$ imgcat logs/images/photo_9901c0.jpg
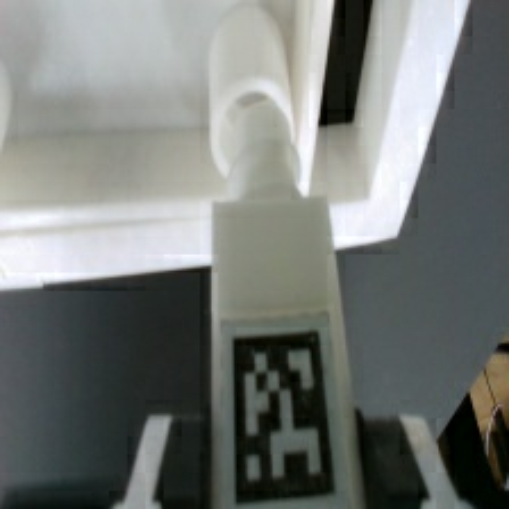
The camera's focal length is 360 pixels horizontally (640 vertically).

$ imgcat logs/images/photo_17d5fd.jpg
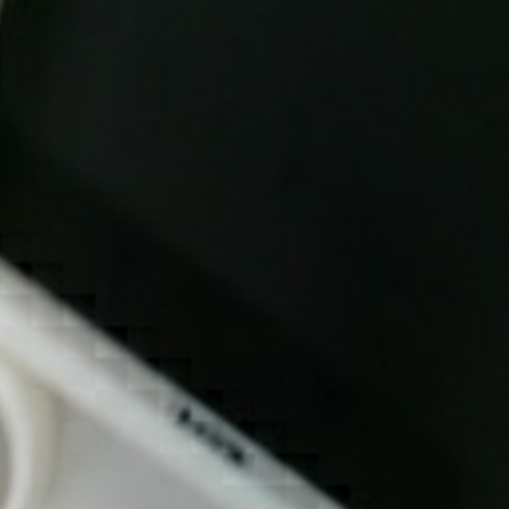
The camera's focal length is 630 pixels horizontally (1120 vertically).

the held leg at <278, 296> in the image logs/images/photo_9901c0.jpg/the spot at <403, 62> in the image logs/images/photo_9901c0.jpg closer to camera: held leg at <278, 296> in the image logs/images/photo_9901c0.jpg
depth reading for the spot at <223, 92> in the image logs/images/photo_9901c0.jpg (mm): 133
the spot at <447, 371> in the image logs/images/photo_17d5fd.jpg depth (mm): 199
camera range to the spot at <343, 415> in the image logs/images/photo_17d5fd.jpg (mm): 197
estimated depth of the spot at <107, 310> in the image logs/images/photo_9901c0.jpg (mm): 233
